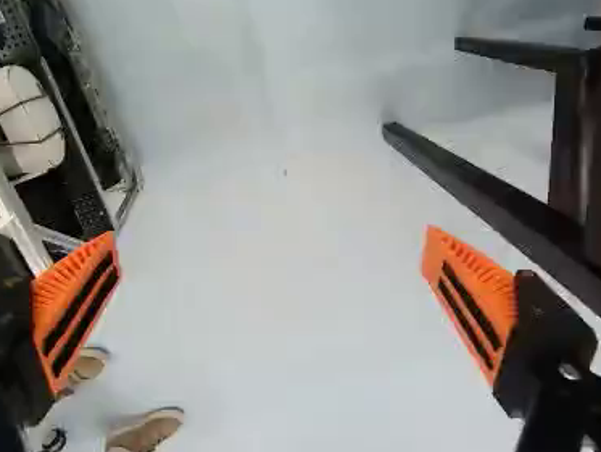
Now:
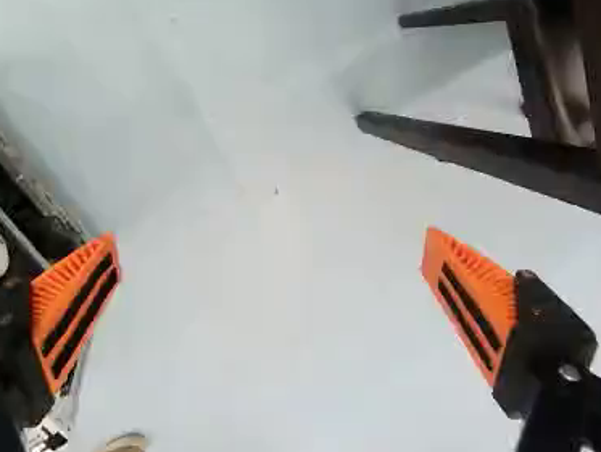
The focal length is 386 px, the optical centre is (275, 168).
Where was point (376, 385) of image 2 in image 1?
[329, 381]
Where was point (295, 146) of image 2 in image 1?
[316, 137]
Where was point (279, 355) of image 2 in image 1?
[247, 325]
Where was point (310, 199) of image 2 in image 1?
[316, 191]
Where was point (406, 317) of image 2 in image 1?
[377, 329]
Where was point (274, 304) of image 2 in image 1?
[255, 277]
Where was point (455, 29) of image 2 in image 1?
[511, 67]
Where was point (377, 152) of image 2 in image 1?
[395, 166]
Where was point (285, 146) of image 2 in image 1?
[307, 134]
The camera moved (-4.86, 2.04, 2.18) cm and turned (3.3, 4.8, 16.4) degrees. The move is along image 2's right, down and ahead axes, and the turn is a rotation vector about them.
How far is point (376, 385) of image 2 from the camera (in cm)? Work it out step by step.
In image 1: (329, 381)
Lens distortion: small
With the camera's turn undone = (329, 381) rotated by (-3.3, -4.8, -16.4) degrees = (360, 387)
Parallax in x = 360 - 376 = -16 px
Pixels from centre = 360 - 275 = 85 px
Depth = (focal length * move right - pixels from centre * move ahead) / parallax = (386 * (-4.86) - 85 * 2.18) / (-16) = (-1875.96 - 185.3) / (-16) = -2061.26 / (-16) = 128.8 cm
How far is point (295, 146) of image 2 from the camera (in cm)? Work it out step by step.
In image 1: (316, 137)
Lens distortion: small
With the camera's turn undone = (316, 137) rotated by (-3.3, -4.8, -16.4) degrees = (277, 153)
Parallax in x = 277 - 295 = -18 px
Pixels from centre = 277 - 275 = 2 px
Depth = (focal length * move right - pixels from centre * move ahead) / parallax = (386 * (-4.86) - 2 * 2.18) / (-18) = (-1875.96 - 4.36) / (-18) = -1880.32 / (-18) = 104.5 cm
